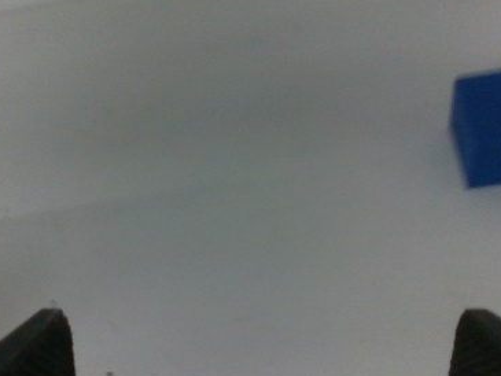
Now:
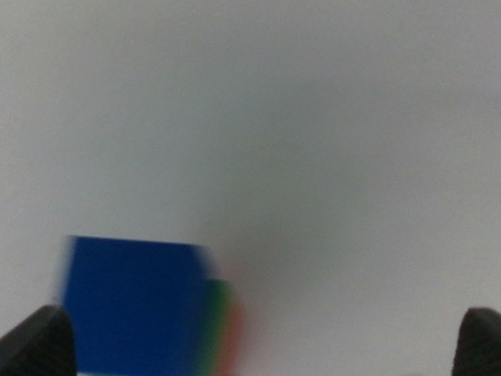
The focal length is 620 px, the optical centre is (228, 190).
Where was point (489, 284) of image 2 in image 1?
[225, 251]
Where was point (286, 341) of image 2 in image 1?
hidden
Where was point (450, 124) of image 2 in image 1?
[189, 126]
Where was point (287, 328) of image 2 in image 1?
hidden
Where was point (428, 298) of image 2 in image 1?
[174, 276]
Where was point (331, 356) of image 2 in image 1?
[91, 346]
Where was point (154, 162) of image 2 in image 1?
out of view
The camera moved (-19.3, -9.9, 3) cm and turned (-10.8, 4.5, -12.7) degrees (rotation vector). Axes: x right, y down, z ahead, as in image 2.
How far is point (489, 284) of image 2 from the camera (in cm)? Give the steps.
Same point in image 1: (225, 251)
Lens distortion: small
Corrected for the turn = (225, 251) rotated by (10.8, -4.5, 12.7) degrees = (176, 127)
Shift in x = 176 - 489 = -313 px
Pixels from centre = 176 - 228 = -52 px
Depth = (focal length · move right - pixels from centre · move ahead) / shift = (620 · (-19.3) - (-52) · 3) / (-313) = (-11966 - (-156)) / (-313) = -11810 / (-313) = 37.7 cm
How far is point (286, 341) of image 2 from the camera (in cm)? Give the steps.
Same point in image 1: hidden, so can't triangulate
Estimated depth ≈ 37.6 cm
